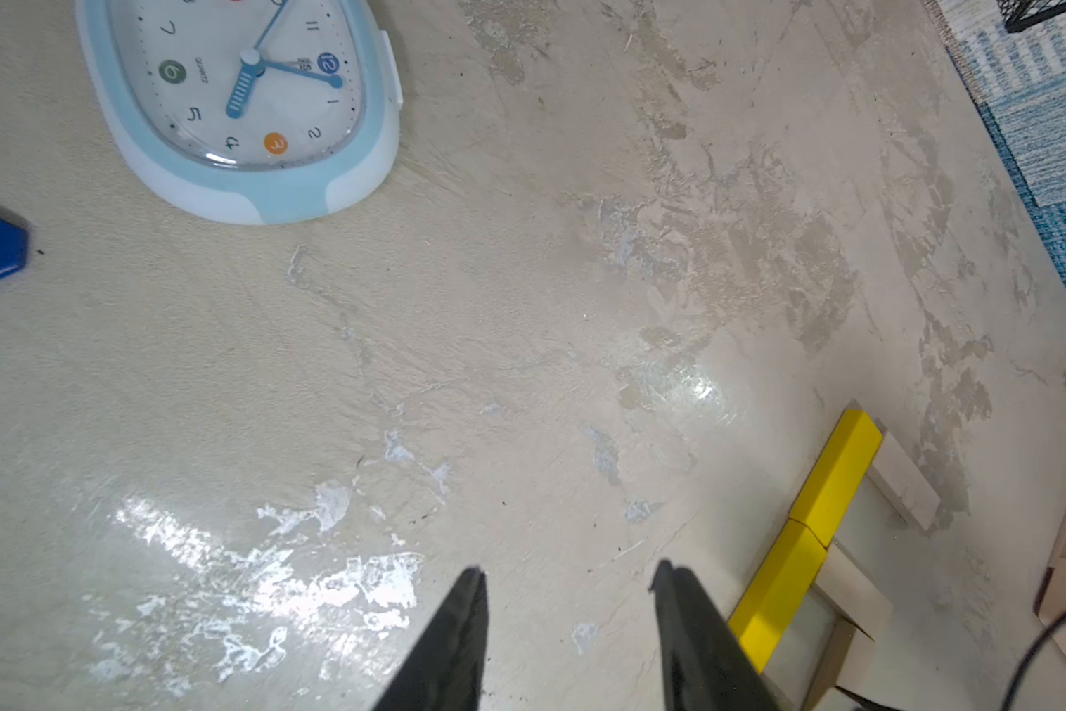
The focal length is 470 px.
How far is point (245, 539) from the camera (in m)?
0.20
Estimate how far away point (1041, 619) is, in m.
0.47
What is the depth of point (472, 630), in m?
0.08
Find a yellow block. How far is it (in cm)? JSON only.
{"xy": [783, 578], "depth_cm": 31.6}
